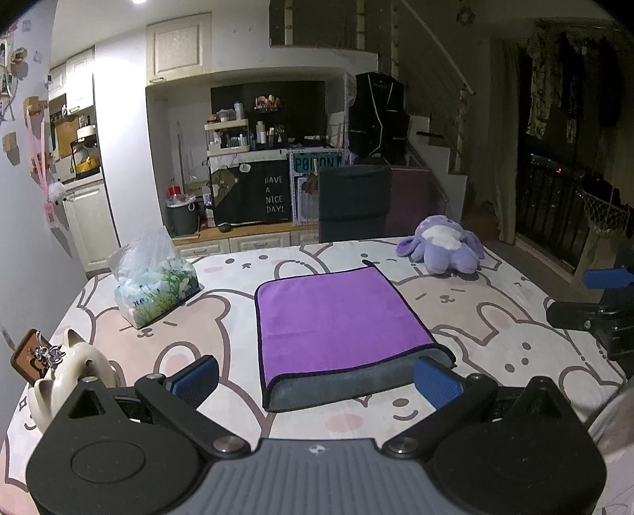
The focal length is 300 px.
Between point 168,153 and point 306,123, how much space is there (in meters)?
1.198

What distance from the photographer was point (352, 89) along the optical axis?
1.768 metres

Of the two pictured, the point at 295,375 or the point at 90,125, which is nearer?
the point at 295,375

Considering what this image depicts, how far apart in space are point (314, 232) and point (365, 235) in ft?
2.847

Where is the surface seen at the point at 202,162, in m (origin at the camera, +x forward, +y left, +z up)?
(2.281, 0.988, 1.107)

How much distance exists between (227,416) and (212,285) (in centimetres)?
35.5

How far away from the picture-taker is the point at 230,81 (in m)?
1.882

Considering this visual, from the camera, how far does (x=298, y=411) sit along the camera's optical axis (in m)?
0.377

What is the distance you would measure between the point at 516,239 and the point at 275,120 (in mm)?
2663

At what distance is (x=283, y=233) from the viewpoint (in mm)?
2290

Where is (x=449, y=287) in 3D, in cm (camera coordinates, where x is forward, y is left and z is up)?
(62.9, -30.6, 0.4)

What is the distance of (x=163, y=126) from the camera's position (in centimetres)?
188.5

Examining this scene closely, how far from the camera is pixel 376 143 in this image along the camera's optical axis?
6.535ft

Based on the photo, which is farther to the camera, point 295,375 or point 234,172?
point 234,172

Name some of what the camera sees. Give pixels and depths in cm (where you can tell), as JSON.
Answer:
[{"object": "dark chair", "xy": [352, 206], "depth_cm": 140.9}, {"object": "small brown coaster", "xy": [28, 354]}, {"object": "purple towel", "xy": [336, 317], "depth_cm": 54.1}, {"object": "tissue pack", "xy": [154, 285], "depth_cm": 52.0}, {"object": "white cat-shaped ceramic", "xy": [67, 372], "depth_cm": 28.2}, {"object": "purple plush toy", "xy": [439, 247], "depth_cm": 66.4}]

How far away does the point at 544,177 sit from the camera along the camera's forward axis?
6.957 ft

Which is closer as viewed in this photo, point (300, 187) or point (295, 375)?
point (295, 375)

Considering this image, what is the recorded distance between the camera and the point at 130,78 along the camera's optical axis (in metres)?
1.367
